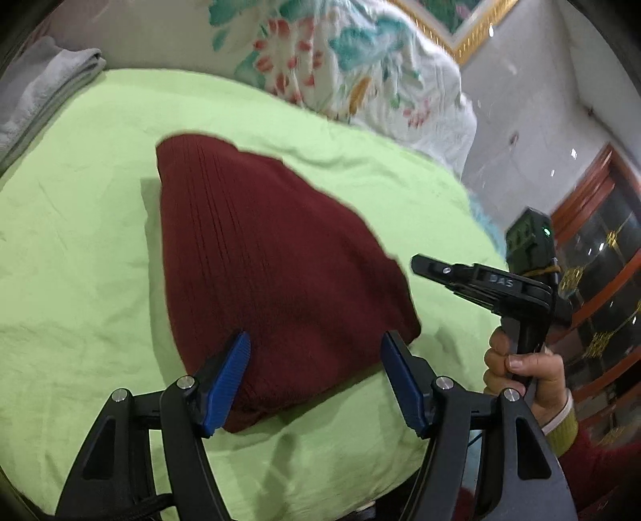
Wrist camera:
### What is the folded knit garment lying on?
A light green sheet

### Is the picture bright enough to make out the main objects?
Yes, the scene is well lit and the main objects are easy to see.

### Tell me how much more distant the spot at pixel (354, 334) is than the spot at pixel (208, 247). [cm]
4.7 centimeters

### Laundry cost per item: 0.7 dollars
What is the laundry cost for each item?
The laundry cost is 0.7 dollars per item.

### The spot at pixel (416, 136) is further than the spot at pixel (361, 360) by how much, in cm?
52.2 centimeters

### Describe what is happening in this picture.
A black gripper with blue pads is held over a folded maroon knit garment on a light green sheet, while a person's hand at the right holds another black handheld device.

